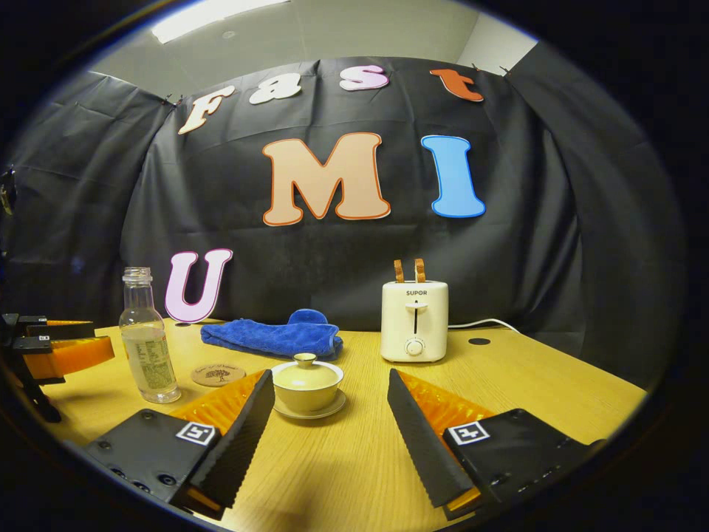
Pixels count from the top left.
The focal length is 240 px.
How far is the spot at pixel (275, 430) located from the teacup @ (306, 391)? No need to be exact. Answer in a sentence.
Going straight from the spot at pixel (275, 430) to the teacup @ (306, 391) covers 0.07 m.

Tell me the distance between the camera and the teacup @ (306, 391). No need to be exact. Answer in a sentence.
In this image, the depth of the teacup @ (306, 391) is roughly 0.21 m.

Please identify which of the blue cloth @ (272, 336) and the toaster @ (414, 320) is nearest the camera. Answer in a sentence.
Measured from the camera, the closer of the blue cloth @ (272, 336) and the toaster @ (414, 320) is the toaster.

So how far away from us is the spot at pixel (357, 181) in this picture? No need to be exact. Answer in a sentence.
The z-distance from the camera to the spot at pixel (357, 181) is 0.66 m.

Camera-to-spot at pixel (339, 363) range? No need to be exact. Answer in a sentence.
The camera is separated from the spot at pixel (339, 363) by 0.42 m.

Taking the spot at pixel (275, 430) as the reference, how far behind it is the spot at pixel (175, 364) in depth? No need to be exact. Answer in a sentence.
Along the optical axis, the spot at pixel (175, 364) is offset behind the spot at pixel (275, 430) by 0.13 m.

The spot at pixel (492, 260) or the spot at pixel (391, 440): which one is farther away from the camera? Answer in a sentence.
From the camera's viewpoint, the farther of the spot at pixel (492, 260) and the spot at pixel (391, 440) is the spot at pixel (492, 260).

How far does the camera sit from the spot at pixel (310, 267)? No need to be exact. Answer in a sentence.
The depth at the spot at pixel (310, 267) is 0.70 m.

